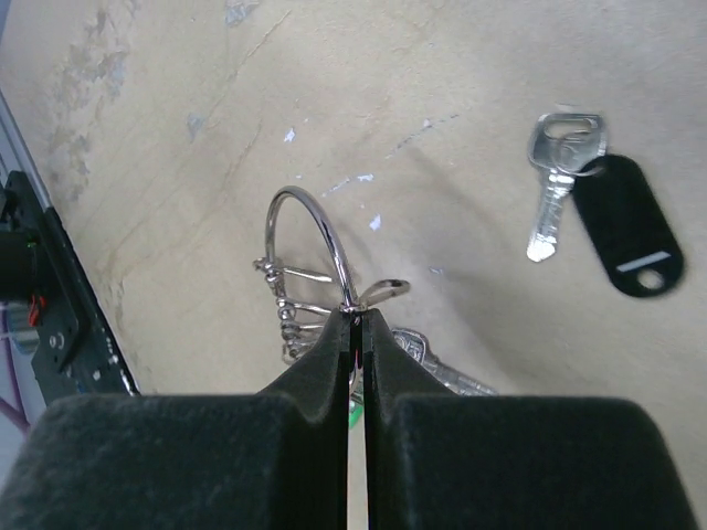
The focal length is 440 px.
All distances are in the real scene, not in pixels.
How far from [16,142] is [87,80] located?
0.156 meters

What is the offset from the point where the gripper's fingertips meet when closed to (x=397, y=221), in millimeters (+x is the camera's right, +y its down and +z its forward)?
(17, -38, 43)

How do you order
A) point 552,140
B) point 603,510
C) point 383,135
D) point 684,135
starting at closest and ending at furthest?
1. point 603,510
2. point 684,135
3. point 552,140
4. point 383,135

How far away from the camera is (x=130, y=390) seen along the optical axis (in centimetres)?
32.4

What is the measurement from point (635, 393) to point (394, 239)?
107mm

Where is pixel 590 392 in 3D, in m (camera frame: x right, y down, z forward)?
(0.080, 0.043, 0.151)

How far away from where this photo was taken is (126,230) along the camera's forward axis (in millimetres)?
324

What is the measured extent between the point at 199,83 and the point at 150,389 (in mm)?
214

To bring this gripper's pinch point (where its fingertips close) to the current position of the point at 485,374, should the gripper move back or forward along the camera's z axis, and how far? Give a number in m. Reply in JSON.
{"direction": "forward", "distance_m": 0.022}

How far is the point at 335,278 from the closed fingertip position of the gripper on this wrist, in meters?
0.065

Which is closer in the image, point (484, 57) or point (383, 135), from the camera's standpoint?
point (484, 57)

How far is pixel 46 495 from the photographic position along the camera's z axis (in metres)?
0.030

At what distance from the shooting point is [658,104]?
13.7 centimetres

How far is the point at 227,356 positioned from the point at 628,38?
0.244 m

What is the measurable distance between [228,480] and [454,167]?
16.4 centimetres

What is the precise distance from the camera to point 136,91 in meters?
0.310

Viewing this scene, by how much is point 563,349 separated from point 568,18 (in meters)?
0.117

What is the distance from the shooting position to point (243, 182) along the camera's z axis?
248 millimetres

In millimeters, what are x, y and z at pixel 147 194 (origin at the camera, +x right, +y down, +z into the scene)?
(-151, -54, 305)

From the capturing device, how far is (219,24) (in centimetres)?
25.6

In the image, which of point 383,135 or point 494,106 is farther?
point 383,135

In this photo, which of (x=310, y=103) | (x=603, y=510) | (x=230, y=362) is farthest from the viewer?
(x=230, y=362)

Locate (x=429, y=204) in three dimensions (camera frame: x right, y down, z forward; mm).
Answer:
(29, -28, 183)

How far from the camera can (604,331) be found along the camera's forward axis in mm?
148

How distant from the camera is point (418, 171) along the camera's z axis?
186mm

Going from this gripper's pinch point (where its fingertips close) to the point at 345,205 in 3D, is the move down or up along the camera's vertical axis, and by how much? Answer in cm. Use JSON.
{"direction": "up", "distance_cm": 4.7}

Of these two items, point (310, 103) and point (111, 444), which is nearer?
point (111, 444)
